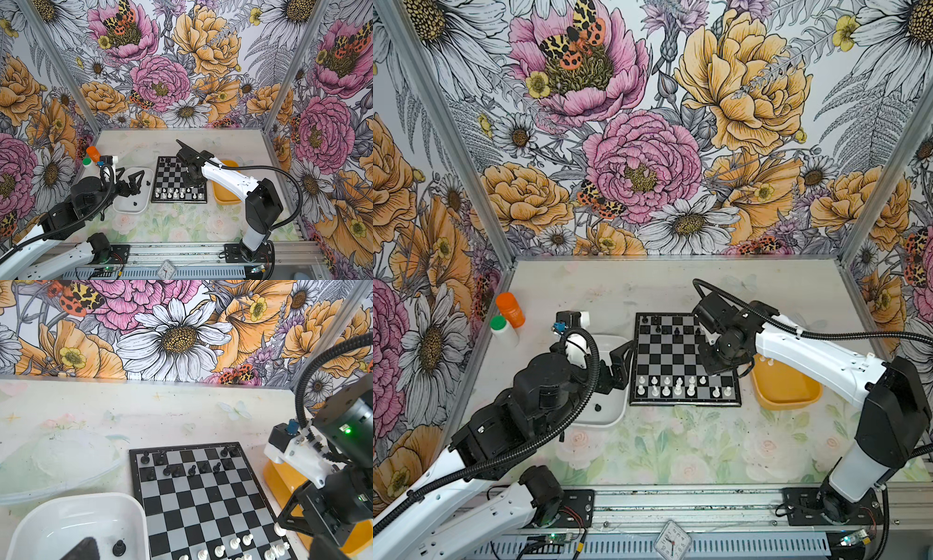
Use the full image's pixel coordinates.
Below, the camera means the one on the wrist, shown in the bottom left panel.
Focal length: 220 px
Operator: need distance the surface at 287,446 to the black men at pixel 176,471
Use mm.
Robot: roughly 241 millimetres
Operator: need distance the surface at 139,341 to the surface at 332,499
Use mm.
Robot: roughly 571 millimetres
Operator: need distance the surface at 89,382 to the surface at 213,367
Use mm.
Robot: roughly 386 millimetres
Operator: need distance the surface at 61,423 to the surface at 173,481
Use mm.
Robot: roughly 279 millimetres
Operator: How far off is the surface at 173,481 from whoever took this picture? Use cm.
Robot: roughly 45.2 centimetres
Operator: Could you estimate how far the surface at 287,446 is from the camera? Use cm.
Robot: roughly 28.6 centimetres
